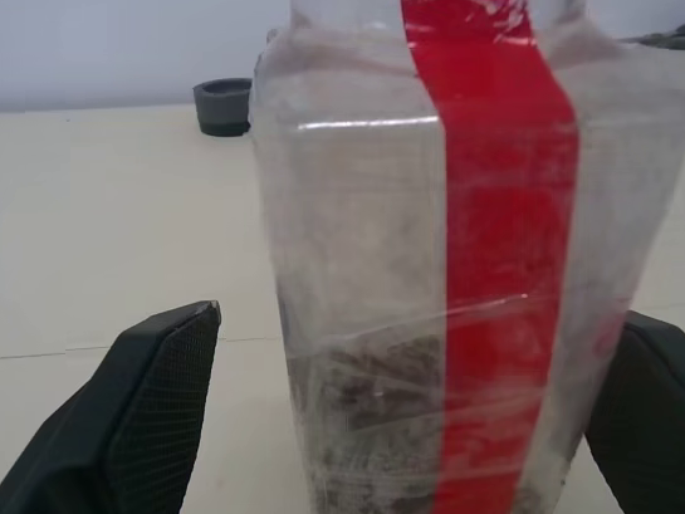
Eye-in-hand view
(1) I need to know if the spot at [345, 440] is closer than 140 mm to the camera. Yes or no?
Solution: Yes.
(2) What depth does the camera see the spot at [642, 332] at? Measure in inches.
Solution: 2.9 in.
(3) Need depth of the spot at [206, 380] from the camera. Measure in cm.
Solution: 9.0 cm.
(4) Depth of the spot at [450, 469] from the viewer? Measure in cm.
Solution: 6.6 cm.
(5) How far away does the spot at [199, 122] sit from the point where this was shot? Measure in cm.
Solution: 43.3 cm.
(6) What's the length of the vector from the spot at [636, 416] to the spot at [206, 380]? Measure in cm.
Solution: 7.1 cm.
